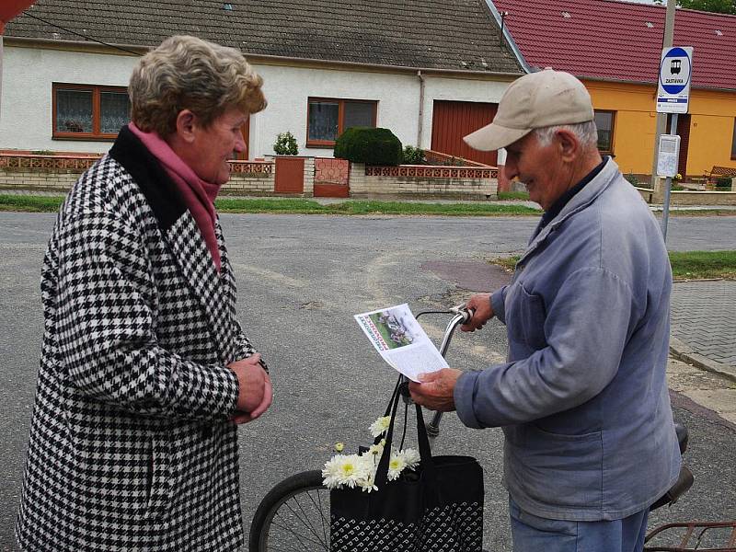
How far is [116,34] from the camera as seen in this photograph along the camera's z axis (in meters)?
24.6

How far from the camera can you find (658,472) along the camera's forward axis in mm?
2486

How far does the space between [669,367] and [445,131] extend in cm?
2099

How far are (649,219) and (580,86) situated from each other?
1.31 feet

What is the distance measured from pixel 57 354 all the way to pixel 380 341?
0.99 metres

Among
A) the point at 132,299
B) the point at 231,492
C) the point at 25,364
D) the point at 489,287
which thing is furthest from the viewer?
the point at 489,287

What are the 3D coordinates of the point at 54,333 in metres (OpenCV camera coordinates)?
(-0.77, 0.14, 2.23)

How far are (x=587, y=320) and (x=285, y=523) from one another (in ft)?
5.82

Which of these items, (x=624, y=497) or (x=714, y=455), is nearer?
(x=624, y=497)

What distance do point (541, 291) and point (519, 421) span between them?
1.15 feet

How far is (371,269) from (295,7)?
1788cm

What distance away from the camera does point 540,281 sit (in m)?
2.37

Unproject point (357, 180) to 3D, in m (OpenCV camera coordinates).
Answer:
(-0.27, -2.41, 22.86)

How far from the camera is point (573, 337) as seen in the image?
2256mm

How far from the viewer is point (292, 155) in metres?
24.4

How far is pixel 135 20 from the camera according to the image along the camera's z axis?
2517 centimetres

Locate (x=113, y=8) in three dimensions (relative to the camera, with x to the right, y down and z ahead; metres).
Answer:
(-7.09, -7.44, 25.17)

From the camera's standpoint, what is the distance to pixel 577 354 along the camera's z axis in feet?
7.39

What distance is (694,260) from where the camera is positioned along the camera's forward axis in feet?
43.1

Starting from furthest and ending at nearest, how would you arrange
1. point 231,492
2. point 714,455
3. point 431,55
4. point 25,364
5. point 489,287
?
point 431,55, point 489,287, point 25,364, point 714,455, point 231,492

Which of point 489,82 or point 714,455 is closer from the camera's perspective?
point 714,455

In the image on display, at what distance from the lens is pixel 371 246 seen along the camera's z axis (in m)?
13.9

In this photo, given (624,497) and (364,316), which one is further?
(364,316)
